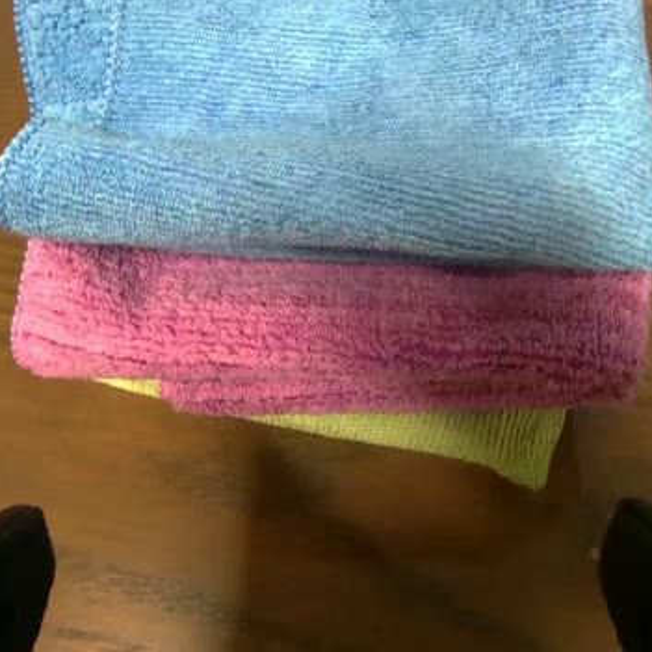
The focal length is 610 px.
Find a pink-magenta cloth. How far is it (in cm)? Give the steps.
Pixel: (329, 327)
Opposite edges: (14, 321), (642, 356)
Apparent span = √((642 - 14)² + (356 - 321)²) = 629 px
Physical span ≈ 15.2 cm
Depth = focal length × physical span / apparent span = 610 × 15.2 / 629 = 14.7 cm
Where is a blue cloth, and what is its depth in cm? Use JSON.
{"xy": [348, 112], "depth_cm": 14.3}
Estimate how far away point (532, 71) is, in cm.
14.0
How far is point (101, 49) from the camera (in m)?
0.160
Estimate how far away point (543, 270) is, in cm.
13.9
